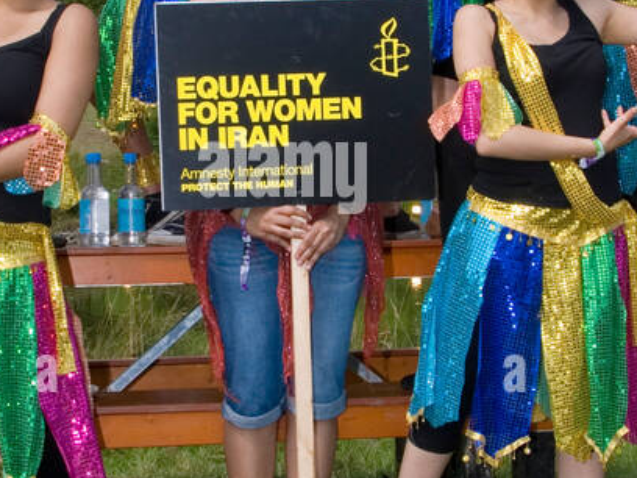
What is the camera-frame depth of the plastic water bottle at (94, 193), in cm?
533.2
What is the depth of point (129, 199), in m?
5.20
